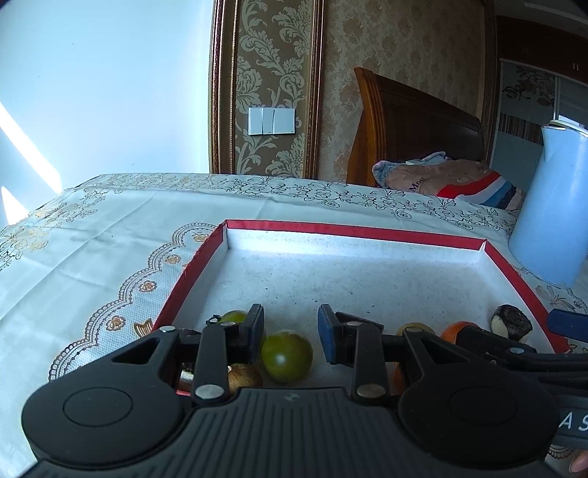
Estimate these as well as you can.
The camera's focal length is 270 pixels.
Determine whether pixel <394, 167> is located at a distance greater than 250 cm from the camera.
=> No.
Tell me how much more distant pixel <311, 181> is than pixel <304, 367>. Tell me briefly.
=> 38.6 cm.
What distance separates pixel <103, 306> from pixel <141, 297>? Tell me briefly.
=> Straight line: 3.9 cm.
Estimate, in the real 3D scene, the distance from pixel <394, 167> to pixel <116, 116>. Tell me briefly.
=> approx 99.9 cm
What's the camera depth reading for pixel <103, 306>? Tell me briefly.
=> Depth: 20.0 cm.
the depth at pixel <141, 297>? Tell me briefly.
=> Roughly 21.8 cm from the viewpoint.
camera to pixel <116, 116> distance pls
Tell me briefly.
=> About 60.1 cm from the camera.
I want to know how far pixel <401, 343> is from the camera. Tell me briefly.
=> The depth is 9.0 cm.
